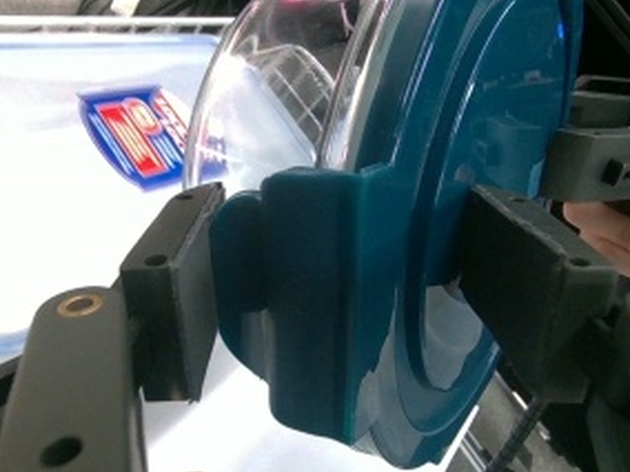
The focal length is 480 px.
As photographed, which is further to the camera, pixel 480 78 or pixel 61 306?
pixel 480 78

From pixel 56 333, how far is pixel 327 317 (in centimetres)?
4.6

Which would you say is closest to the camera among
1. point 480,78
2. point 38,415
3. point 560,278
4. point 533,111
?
point 38,415

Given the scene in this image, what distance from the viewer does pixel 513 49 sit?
0.364 ft

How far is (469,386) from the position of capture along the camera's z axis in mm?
154

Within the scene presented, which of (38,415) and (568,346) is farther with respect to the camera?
(568,346)

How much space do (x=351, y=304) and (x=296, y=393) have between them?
0.075 ft

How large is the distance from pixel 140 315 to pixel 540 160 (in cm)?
14.0

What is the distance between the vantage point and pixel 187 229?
0.288ft

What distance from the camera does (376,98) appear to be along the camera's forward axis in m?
0.087

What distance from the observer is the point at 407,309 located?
4.08 inches

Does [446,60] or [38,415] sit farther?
[446,60]

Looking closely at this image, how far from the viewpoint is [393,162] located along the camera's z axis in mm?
86

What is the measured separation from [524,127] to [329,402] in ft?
0.316

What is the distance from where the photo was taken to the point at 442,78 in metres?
0.089

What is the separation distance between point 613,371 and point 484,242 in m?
0.035

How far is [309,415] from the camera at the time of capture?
0.319 feet

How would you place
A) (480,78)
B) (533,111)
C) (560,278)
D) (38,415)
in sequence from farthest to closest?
(533,111), (480,78), (560,278), (38,415)

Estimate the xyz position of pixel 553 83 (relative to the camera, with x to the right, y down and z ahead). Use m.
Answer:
(0.075, -0.048, 0.150)

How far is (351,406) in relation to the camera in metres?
0.095

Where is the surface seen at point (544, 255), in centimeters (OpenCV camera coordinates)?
(3.9, 0.3, 8.2)

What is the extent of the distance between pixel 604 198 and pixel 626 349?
4.67 inches

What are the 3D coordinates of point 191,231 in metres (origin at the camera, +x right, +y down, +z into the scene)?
(-0.022, -0.001, 0.087)
